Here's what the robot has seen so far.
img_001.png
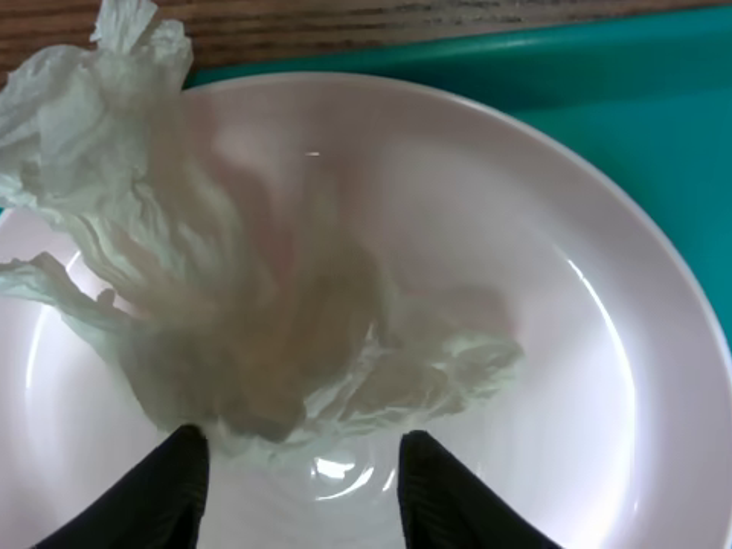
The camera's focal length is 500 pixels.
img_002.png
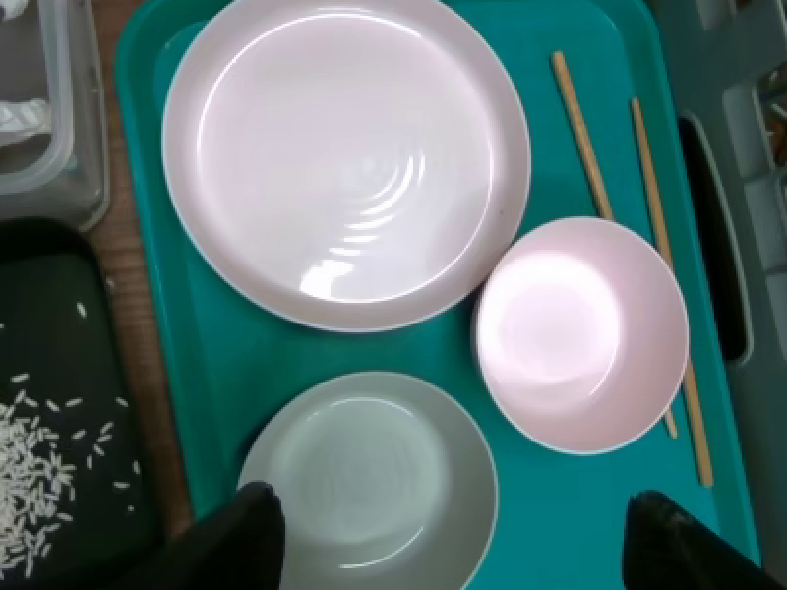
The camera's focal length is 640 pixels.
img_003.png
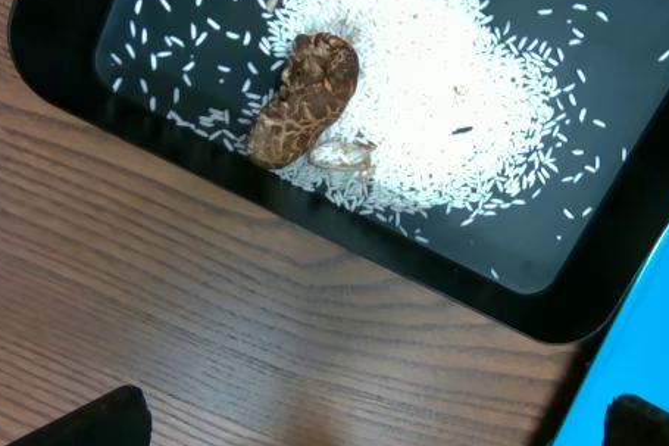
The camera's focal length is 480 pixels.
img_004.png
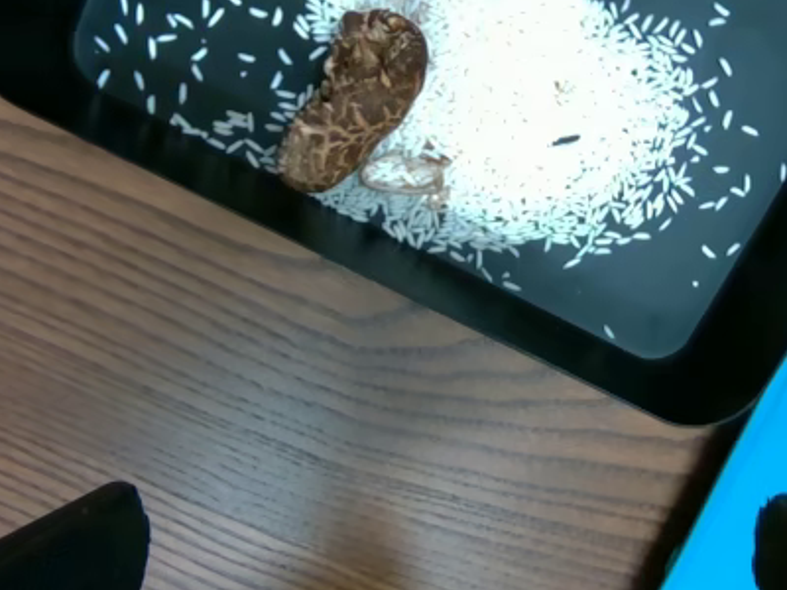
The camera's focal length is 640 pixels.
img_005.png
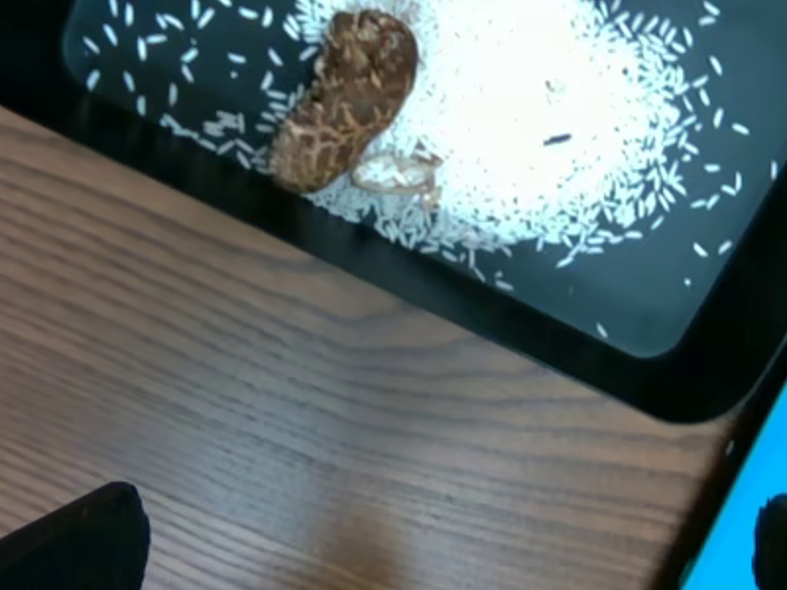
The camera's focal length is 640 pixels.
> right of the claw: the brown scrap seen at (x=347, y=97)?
No
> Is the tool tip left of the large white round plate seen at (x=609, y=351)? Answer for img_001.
Yes
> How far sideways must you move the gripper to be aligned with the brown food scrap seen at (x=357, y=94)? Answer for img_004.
Laterally, the brown food scrap seen at (x=357, y=94) lies away from the gripper tips by 0.030 m to the left.
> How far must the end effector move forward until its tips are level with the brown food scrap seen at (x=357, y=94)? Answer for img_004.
In the gripper's forward direction, the gap from the tips to the brown food scrap seen at (x=357, y=94) measures 0.135 m.
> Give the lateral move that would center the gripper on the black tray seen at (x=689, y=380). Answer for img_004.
The lateral move that lines the hand up with the black tray seen at (x=689, y=380) is 0.089 m to the right.
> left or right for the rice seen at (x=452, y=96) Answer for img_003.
The lateral correction needed for the rice seen at (x=452, y=96) is to the right.
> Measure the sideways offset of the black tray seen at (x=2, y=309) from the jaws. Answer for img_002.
For the fingers to line up with the black tray seen at (x=2, y=309), the hand should shift 0.211 m to the left.
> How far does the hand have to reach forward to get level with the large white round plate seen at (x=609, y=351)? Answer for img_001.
The gripper's remaining advance to be level with the large white round plate seen at (x=609, y=351) is 0.022 m.
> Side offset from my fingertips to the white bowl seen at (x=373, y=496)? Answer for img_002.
Centering the tool tip on the white bowl seen at (x=373, y=496) calls for a sideways translation of 0.042 m to the left.
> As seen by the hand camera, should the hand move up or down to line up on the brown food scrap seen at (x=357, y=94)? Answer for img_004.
For the jaws to point directly at the brown food scrap seen at (x=357, y=94), the camera frame direction is up.
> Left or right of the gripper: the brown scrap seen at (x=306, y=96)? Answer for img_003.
Aligning the TCP with the brown scrap seen at (x=306, y=96) requires a shift to the left.
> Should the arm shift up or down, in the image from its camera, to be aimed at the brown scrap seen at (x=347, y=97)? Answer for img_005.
In the gripper's camera frame, the direction toward the brown scrap seen at (x=347, y=97) is up.
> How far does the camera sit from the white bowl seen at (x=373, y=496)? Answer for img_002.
The range from the camera to the white bowl seen at (x=373, y=496) is 0.329 m.
